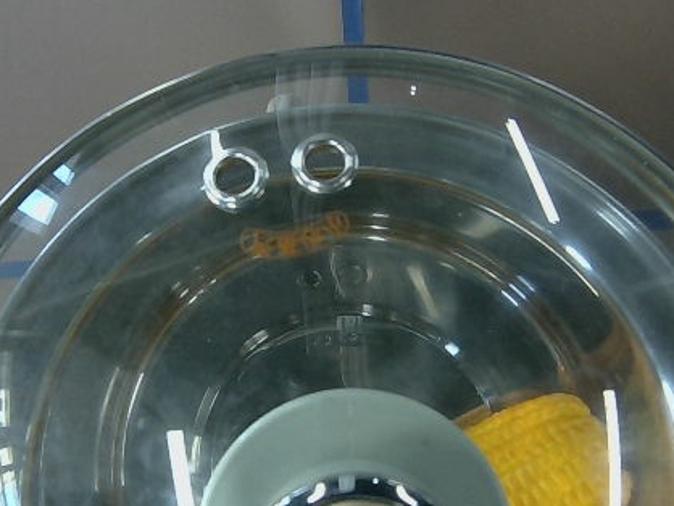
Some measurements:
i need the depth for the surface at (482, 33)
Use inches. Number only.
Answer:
14.9
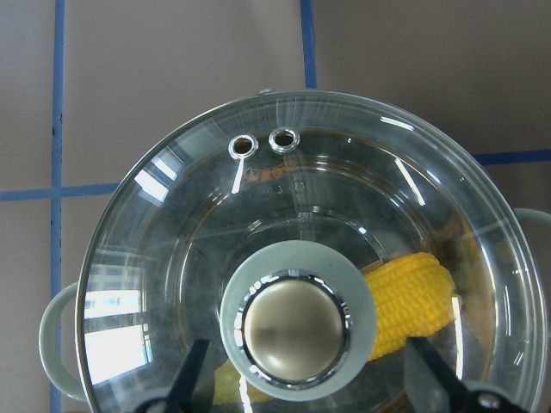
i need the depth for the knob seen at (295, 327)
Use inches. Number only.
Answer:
5.9
